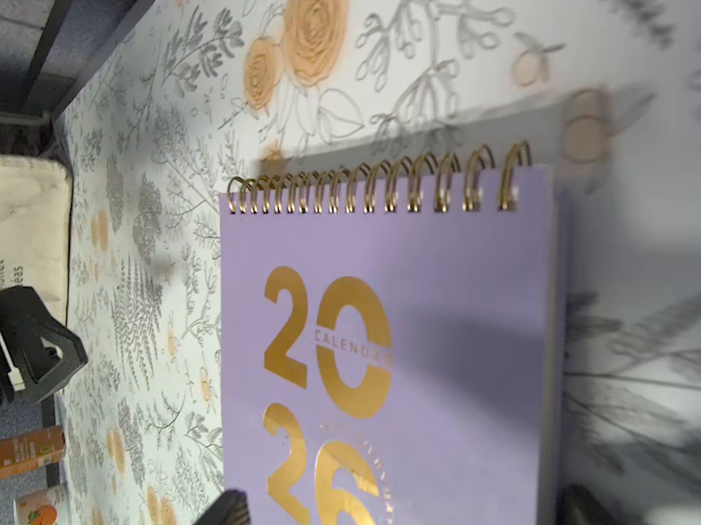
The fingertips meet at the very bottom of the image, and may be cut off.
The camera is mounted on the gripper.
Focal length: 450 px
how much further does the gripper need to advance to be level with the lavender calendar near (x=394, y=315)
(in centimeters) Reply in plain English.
To be level with the lavender calendar near (x=394, y=315), the gripper must still advance 2.7 cm.
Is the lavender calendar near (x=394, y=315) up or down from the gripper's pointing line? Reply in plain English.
For pointing at the lavender calendar near (x=394, y=315), the required vertical shift in gripper coordinates is up.
